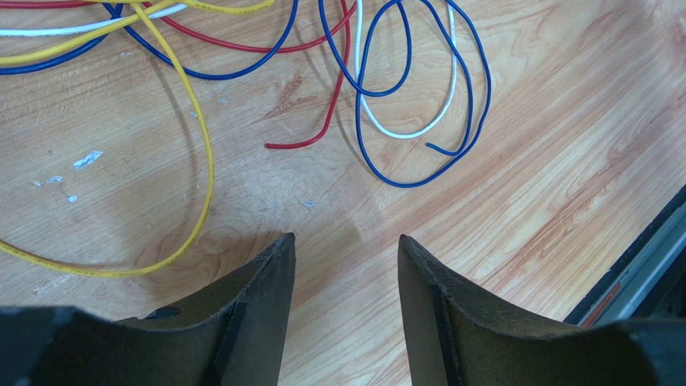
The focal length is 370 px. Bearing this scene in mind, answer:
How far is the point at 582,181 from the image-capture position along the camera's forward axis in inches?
9.81

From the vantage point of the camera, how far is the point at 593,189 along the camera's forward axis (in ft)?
0.837

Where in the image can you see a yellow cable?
[211, 163]

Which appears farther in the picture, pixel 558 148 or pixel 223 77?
pixel 558 148

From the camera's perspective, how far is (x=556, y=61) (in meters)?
0.233

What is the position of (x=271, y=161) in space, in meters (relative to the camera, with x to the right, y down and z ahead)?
(-0.029, -0.013, 0.150)

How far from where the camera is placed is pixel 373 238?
173mm

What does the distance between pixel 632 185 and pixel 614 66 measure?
91mm

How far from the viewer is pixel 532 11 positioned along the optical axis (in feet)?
0.724

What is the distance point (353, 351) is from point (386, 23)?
0.502ft

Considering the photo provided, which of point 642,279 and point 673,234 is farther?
point 673,234

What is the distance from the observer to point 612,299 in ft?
0.938

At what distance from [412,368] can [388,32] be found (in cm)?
14.3

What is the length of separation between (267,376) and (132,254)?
6.7 cm

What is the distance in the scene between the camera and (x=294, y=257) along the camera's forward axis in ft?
0.475

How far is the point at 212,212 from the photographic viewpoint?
0.140 metres

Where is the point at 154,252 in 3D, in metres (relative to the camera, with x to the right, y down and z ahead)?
(-0.067, 0.021, 0.131)

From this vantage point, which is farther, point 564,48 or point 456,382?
point 564,48
